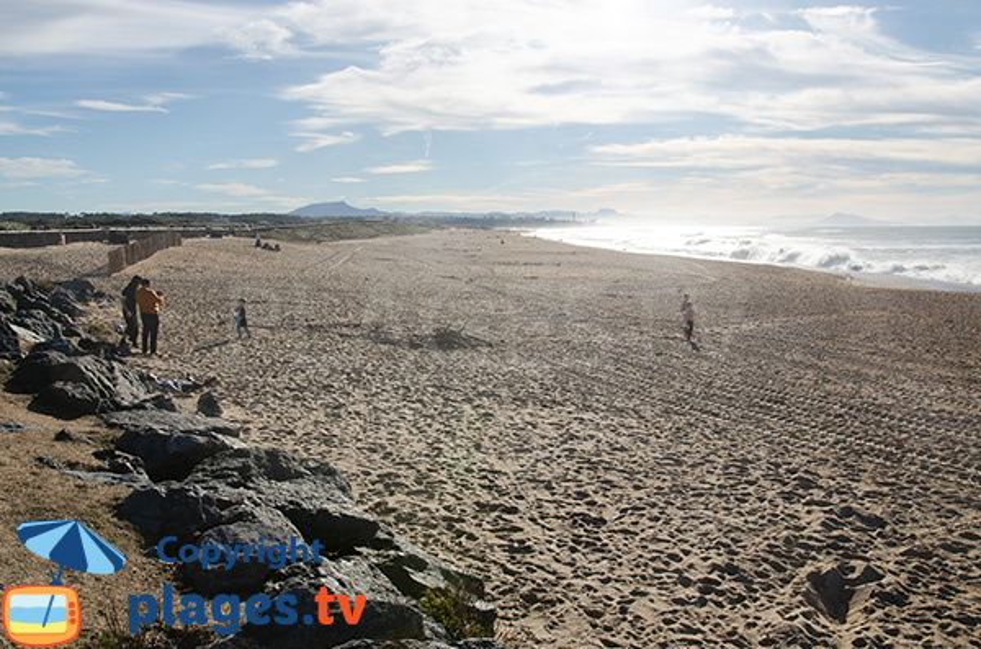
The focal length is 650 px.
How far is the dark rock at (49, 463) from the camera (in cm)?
543.8
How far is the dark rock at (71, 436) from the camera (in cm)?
630.1
